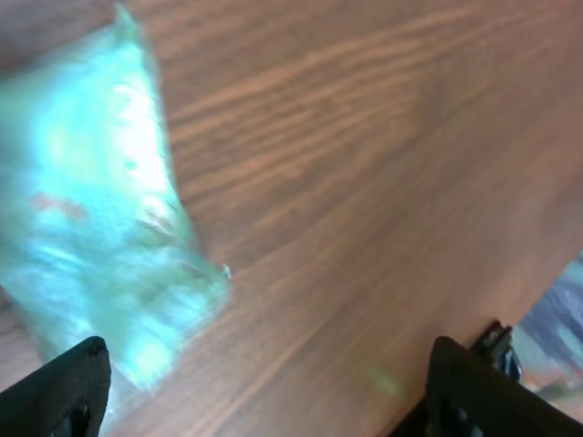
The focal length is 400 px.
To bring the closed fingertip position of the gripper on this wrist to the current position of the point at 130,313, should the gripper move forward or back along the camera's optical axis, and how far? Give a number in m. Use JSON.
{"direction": "forward", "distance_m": 0.074}

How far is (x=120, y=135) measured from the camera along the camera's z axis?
5.74 inches

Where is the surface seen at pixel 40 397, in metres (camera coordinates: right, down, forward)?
(-0.044, 0.031, 0.065)

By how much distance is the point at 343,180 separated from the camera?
236 mm

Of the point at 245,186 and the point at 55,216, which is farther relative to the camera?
the point at 245,186

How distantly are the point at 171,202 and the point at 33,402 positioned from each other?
4.48 inches

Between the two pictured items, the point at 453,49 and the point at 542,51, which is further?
the point at 542,51

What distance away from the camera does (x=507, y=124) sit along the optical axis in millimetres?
345

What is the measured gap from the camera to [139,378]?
0.181 meters

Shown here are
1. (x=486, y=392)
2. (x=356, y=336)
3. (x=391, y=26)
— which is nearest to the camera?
(x=486, y=392)

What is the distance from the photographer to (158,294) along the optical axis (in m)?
0.176

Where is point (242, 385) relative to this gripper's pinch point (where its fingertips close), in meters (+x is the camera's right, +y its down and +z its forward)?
(-0.022, 0.067, 0.141)

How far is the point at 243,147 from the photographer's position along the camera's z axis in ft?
0.605

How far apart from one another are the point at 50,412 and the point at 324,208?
0.182 m

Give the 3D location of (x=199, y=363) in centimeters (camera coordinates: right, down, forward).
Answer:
(-5.0, 7.8, 20.9)

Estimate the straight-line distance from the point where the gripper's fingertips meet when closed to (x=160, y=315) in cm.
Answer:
10.0

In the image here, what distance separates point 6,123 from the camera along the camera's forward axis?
120 mm

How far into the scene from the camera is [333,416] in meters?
0.316

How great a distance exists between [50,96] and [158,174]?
0.160ft

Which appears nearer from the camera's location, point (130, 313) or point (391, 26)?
point (130, 313)

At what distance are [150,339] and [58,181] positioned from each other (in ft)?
0.274

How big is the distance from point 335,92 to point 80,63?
0.126 m

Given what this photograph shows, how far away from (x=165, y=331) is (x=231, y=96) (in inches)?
4.47

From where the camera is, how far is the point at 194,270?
187mm

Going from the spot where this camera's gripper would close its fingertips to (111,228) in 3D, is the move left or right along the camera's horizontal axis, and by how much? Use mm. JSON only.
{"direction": "left", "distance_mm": 65}

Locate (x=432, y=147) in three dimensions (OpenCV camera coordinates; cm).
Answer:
(9.9, -5.0, 28.5)

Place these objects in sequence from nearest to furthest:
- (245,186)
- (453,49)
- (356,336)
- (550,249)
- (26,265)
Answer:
(26,265), (245,186), (453,49), (356,336), (550,249)
